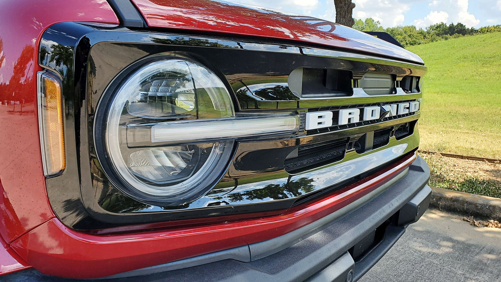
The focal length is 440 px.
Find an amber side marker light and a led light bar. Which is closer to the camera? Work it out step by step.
Amber side marker light: pixel (51, 123), depth ≈ 65.2 cm
Led light bar: pixel (222, 128), depth ≈ 75.8 cm
Depths: 65.2 < 75.8
Answer: amber side marker light
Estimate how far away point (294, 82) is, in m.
0.87
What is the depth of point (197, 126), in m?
0.73
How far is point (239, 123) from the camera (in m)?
0.78
